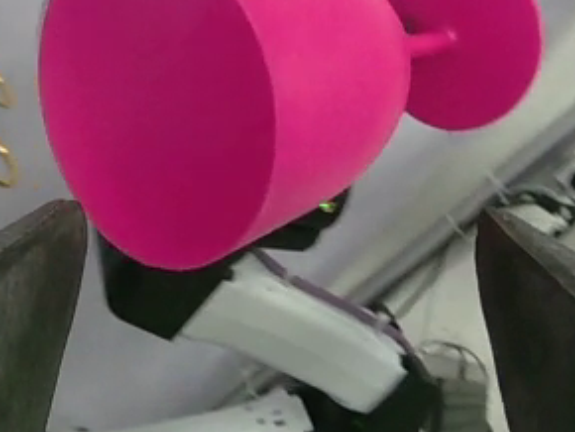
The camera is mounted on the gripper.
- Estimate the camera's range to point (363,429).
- approx. 58.7cm
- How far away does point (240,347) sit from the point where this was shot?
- approx. 51.7cm
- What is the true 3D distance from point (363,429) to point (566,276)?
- approx. 49.3cm
